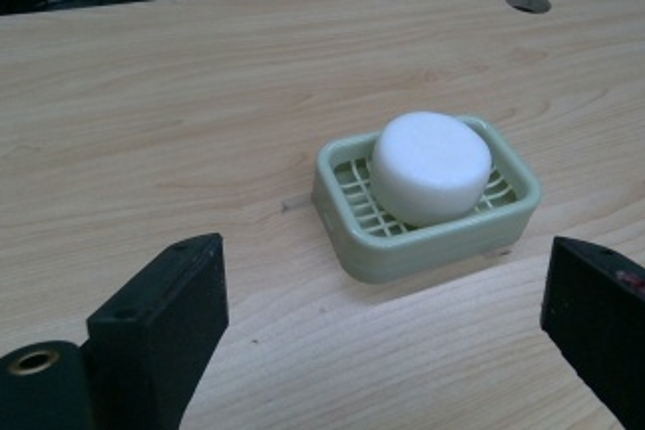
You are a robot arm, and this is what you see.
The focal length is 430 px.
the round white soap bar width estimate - 63 mm
